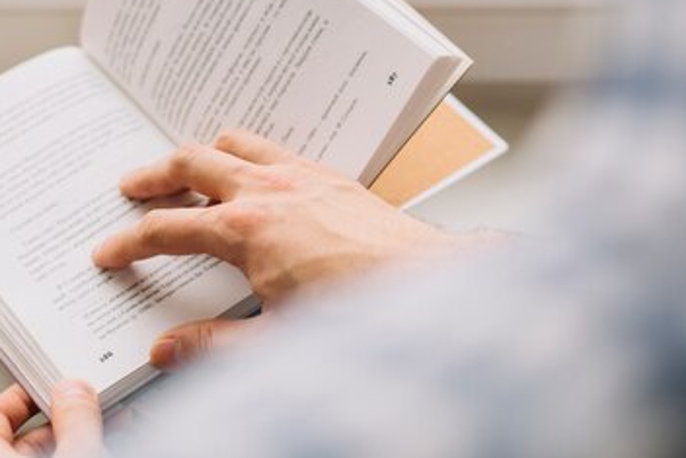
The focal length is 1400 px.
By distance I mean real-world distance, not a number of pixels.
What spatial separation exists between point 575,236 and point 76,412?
0.41 m

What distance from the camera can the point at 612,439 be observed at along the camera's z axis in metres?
0.31

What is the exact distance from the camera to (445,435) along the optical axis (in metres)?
0.32

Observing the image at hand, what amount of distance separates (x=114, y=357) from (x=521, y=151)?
407 mm

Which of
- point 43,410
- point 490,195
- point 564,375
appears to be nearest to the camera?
point 564,375

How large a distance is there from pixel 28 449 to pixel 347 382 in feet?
1.48

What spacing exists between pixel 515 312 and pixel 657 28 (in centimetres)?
11

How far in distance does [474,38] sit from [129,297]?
384 millimetres

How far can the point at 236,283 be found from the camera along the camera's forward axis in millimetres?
771

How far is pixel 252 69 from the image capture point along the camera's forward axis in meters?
0.80

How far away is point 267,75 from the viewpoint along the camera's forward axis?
795 millimetres

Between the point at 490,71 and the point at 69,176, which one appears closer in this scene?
the point at 69,176

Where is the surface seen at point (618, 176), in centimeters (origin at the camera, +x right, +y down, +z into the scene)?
(7, -1, 35)

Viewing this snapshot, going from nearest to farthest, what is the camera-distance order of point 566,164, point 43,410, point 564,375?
point 564,375 → point 566,164 → point 43,410

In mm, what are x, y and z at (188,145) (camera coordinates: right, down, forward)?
(-88, -48, 794)

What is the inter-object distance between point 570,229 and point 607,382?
0.05m

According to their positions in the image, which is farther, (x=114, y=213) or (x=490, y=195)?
(x=490, y=195)

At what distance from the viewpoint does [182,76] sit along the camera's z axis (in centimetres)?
83

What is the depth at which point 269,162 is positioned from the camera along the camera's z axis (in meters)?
0.78

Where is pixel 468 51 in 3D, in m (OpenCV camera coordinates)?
(0.09, -0.13, 1.04)

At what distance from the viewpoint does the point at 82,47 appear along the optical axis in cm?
88

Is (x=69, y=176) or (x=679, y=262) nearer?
(x=679, y=262)

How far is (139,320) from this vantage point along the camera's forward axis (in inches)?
29.7
